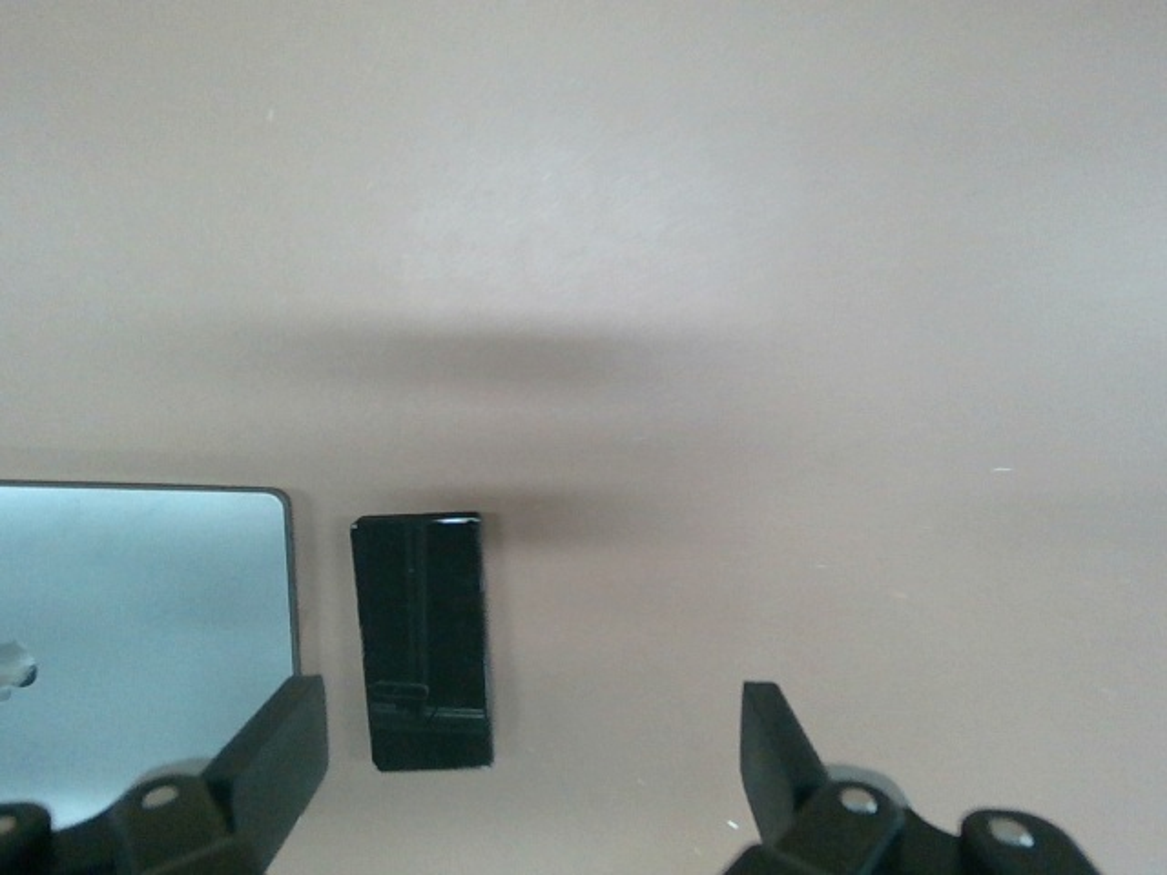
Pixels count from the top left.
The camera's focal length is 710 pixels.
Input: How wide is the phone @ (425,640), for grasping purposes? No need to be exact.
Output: around 7cm
